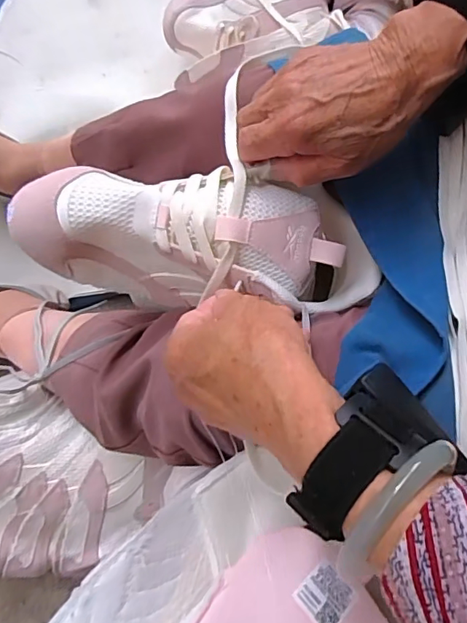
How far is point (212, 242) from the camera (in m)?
0.307
